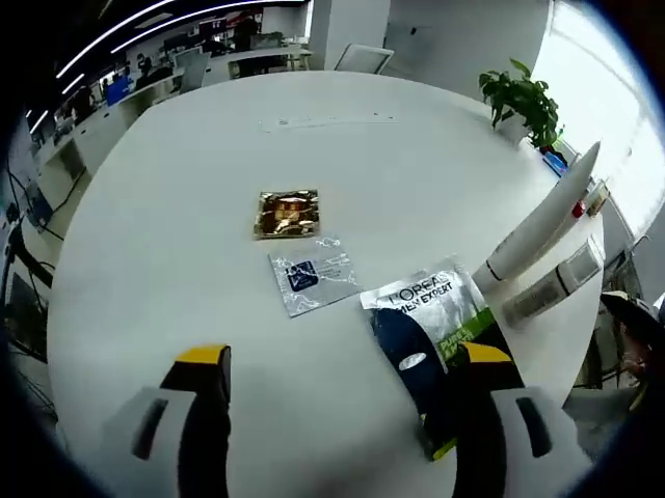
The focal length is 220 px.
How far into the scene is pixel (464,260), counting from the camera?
20.9cm

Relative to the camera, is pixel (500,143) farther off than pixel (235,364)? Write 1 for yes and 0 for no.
1

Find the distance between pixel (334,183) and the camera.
25.3cm

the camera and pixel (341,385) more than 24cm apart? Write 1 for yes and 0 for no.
0

